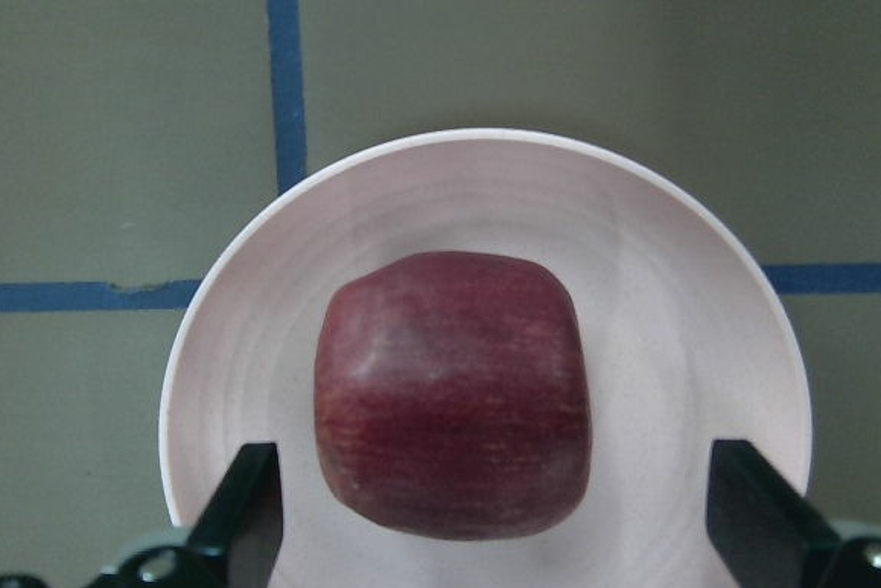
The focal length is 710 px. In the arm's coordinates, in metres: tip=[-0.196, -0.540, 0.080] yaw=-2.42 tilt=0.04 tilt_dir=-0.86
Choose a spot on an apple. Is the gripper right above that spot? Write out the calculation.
Apple: pixel (454, 410)
Spot straight below the gripper: (492, 462)
Gap right in the picture ≈ -0.008 m
Gap up in the picture ≈ 0.012 m
Picture right, in the arm's axes = (cos(yaw), sin(yaw)) = (cos(-2.42), sin(-2.42)) = (-0.751, -0.661)
Picture up, in the arm's axes = (-sin(yaw), cos(yaw)) = (0.661, -0.751)
Move = gap right × picture right + gap up × picture up = -0.008 × (-0.751, -0.661) + 0.012 × (0.661, -0.751) = (0.014, -0.004) m
Goal = tip + move = (-0.196, -0.540) + (0.014, -0.004) = (-0.182, -0.544) m
Distance to move = √(0.014² + (-0.004)²) = 0.015 m
Lined up (within 0.02 m)? 0.015 < 0.02, so yes
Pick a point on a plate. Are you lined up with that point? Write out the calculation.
Plate: pixel (688, 338)
Spot straight below the gripper: (492, 462)
Gap right in the picture ≈ 0.067 m
Gap up in the picture ≈ 0.011 m
Picture right, in the arm's axes = (cos(yaw), sin(yaw)) = (cos(-2.42), sin(-2.42)) = (-0.751, -0.661)
Picture up, in the arm's axes = (-sin(yaw), cos(yaw)) = (0.661, -0.751)
Move = gap right × picture right + gap up × picture up = 0.067 × (-0.751, -0.661) + 0.011 × (0.661, -0.751) = (-0.043, -0.053) m
Goal = tip + move = (-0.196, -0.540) + (-0.043, -0.053) = (-0.239, -0.593) m
Distance to move = √((-0.043)² + (-0.053)²) = 0.068 m
Lined up (within 0.02 m)? 0.068 ≥ 0.02, so no
